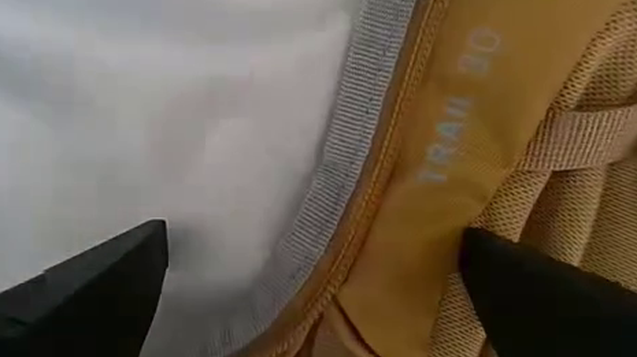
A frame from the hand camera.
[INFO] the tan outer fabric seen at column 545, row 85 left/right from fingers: Right by 5 cm.
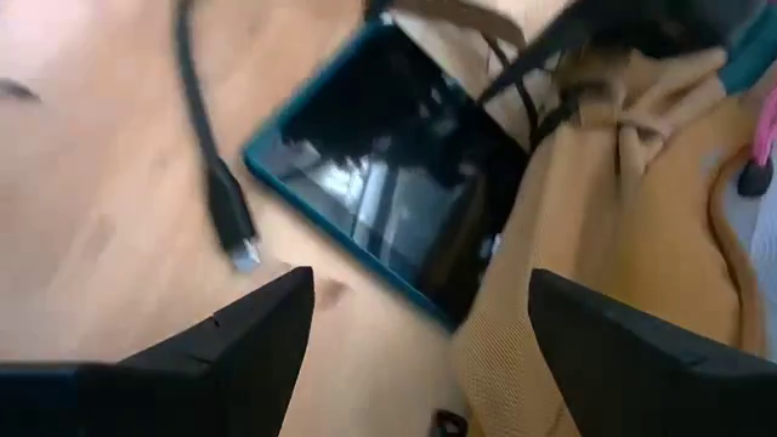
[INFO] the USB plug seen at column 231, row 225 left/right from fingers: Left by 6 cm.
